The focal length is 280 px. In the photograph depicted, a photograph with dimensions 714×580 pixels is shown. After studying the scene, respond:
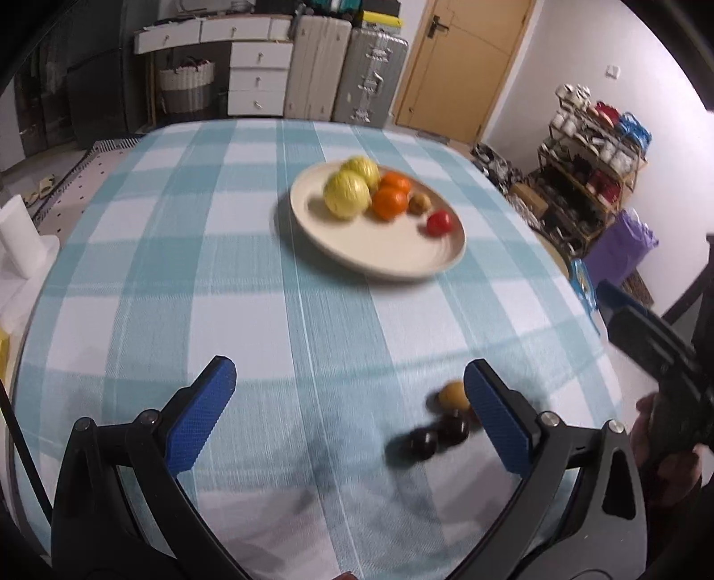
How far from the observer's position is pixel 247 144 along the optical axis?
0.369 m

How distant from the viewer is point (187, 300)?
189 millimetres

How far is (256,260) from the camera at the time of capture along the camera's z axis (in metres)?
0.231

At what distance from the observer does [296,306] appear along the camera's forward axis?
212mm

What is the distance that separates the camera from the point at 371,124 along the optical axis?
1.496m

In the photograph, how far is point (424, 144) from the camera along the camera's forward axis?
0.532 metres

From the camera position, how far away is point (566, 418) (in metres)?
0.189

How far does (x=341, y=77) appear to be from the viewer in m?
1.260

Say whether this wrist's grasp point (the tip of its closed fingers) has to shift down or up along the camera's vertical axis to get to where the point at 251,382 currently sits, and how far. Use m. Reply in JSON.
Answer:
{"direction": "down", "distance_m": 0.034}

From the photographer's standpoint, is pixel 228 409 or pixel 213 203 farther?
pixel 213 203

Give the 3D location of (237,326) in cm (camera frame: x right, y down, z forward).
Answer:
(-8.3, 3.4, 18.9)

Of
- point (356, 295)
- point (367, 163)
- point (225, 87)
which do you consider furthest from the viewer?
point (225, 87)

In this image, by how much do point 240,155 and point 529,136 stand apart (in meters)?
2.278

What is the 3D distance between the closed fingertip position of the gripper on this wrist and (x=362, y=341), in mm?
77

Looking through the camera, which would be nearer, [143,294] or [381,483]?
[381,483]

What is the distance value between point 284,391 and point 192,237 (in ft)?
0.555

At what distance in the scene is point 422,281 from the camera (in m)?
0.261

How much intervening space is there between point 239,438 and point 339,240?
7.66 inches

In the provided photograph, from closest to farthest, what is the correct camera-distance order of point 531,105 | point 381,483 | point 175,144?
point 381,483 → point 175,144 → point 531,105

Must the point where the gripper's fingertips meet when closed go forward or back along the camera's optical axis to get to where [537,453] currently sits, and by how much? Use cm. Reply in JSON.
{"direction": "back", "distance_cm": 8.0}

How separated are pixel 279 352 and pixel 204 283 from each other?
0.088 metres

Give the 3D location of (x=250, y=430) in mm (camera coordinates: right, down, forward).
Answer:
(-63, 94, 145)

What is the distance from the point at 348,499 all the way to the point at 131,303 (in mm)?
218

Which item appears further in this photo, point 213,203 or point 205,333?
point 213,203

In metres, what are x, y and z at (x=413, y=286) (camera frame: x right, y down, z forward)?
(0.060, 0.007, 0.254)

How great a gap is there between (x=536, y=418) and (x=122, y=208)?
0.387 meters

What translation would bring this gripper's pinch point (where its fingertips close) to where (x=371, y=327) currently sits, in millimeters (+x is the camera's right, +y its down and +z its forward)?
(17, 3, 85)
